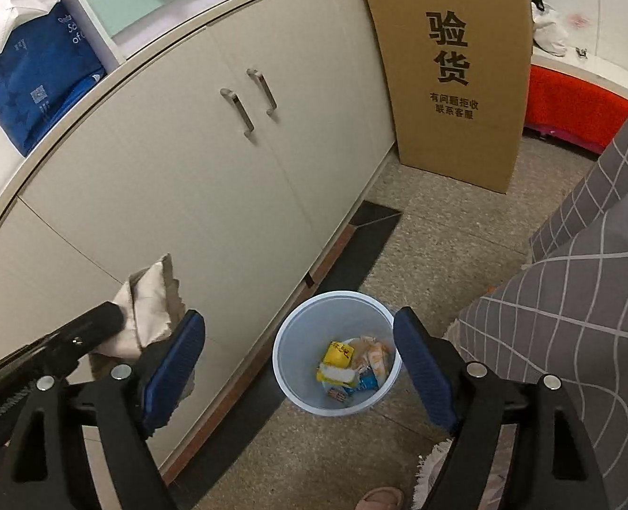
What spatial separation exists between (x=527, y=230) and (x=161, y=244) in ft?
3.30

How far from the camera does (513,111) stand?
60.4cm

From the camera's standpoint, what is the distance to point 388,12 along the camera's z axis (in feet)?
1.83

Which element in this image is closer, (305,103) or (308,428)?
(305,103)

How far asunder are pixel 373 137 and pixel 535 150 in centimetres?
72.9

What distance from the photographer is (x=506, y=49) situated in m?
0.47

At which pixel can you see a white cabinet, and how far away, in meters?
(184, 171), 0.424 meters

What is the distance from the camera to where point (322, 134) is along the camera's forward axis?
67.1 centimetres

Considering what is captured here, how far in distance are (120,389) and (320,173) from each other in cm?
71.2

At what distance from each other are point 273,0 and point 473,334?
642mm

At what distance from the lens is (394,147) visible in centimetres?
107.0

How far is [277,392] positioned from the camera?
0.76 metres

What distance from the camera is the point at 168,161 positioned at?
393 mm

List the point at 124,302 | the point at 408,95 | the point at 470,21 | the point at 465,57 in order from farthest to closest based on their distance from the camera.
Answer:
1. the point at 408,95
2. the point at 465,57
3. the point at 470,21
4. the point at 124,302

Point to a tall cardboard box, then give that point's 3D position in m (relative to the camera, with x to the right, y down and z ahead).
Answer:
[454, 67], at (0.393, -0.500, 0.604)

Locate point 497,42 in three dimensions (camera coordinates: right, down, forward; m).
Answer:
(0.468, -0.509, 0.465)

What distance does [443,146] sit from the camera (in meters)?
0.86

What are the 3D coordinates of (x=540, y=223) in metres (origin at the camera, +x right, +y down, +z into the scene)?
(0.761, -0.088, 0.754)

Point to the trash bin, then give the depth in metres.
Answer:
(293, 346), 0.614 metres

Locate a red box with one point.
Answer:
(572, 105)

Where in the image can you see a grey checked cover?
[591, 275]

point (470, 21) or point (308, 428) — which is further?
point (308, 428)
